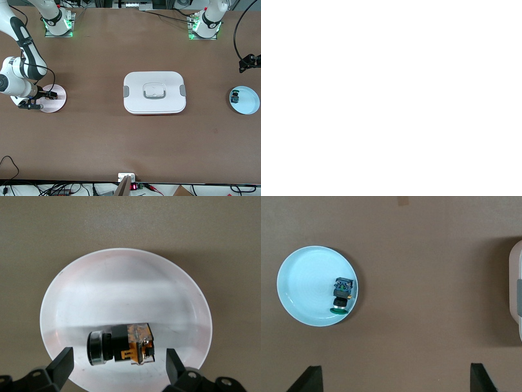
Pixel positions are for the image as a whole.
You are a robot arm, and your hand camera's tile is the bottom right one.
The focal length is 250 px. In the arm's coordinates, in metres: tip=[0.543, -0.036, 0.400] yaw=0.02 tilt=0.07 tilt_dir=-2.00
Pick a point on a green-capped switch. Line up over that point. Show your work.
Green-capped switch: at (342, 295)
Where the gripper would land: (415, 274)
Offset right in the image ≈ -0.161 m
Offset up in the image ≈ -0.040 m
Image right, in the arm's axes = (cos(yaw), sin(yaw)) = (cos(0.02), sin(0.02)) = (1.000, 0.020)
Image up, in the arm's axes = (-sin(yaw), cos(yaw)) = (-0.020, 1.000)
Move = offset right · image right + offset up · image up = -0.161 · (1.000, 0.020) + (-0.040) · (-0.020, 1.000) = (-0.160, -0.043) m
Target = tip + move = (0.543, -0.036) + (-0.160, -0.043) = (0.383, -0.079) m
Distance to move = √((-0.160)² + (-0.043)²) = 0.166 m
Already lined up (within 0.02 m)? 0.166 ≥ 0.02, so no
